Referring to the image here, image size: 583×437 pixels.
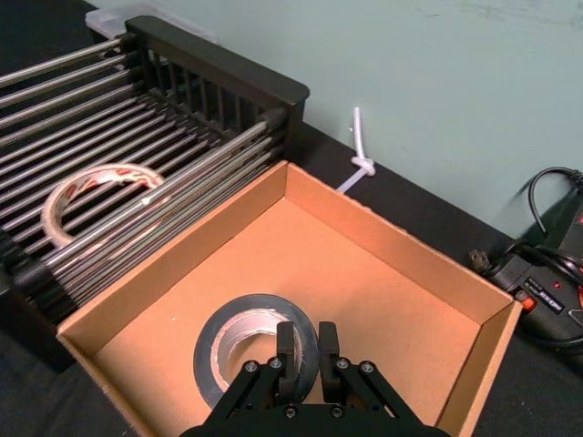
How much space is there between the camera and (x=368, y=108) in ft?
1.161

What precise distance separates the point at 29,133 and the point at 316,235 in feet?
0.916

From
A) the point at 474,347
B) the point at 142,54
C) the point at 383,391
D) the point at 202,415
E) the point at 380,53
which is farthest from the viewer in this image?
the point at 142,54

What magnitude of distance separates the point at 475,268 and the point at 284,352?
18.0 centimetres

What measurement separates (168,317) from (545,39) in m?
0.313

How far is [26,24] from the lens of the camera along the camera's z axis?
52.8 cm

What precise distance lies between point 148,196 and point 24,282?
0.245 ft

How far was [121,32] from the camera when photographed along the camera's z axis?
42.4cm

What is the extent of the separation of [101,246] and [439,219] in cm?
27.1

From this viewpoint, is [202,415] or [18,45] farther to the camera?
[18,45]

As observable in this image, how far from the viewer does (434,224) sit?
32.0 centimetres

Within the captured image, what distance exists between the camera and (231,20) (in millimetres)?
413

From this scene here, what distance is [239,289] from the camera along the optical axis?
0.858 ft

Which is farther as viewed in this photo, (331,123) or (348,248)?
(331,123)

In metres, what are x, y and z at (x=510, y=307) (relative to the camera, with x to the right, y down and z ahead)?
(0.137, 0.053, 0.225)

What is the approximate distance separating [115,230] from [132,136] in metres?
0.193

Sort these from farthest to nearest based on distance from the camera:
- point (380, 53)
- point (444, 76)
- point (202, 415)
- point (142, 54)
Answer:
point (142, 54) → point (380, 53) → point (444, 76) → point (202, 415)

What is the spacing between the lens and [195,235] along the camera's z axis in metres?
0.248

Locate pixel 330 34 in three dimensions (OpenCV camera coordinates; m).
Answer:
(0.035, -0.180, 0.338)

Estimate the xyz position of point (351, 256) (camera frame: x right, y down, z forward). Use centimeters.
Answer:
(4.6, 2.6, 29.0)

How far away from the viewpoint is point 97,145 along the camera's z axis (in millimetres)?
345

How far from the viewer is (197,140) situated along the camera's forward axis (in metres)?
0.358

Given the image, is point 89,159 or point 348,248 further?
point 89,159
